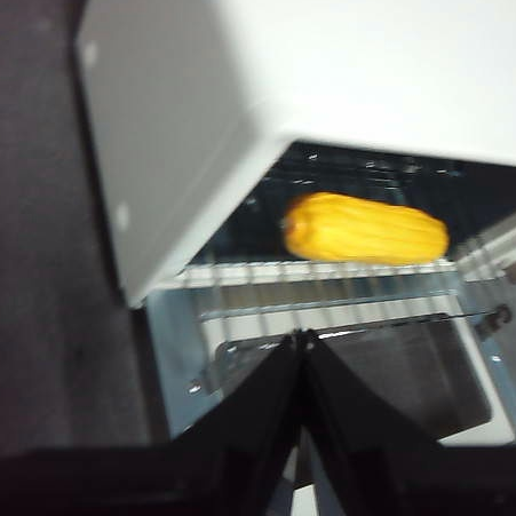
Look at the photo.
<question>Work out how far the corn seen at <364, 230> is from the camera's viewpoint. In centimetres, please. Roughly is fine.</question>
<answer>29cm.</answer>
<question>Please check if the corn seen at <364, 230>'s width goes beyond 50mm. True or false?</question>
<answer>False.</answer>
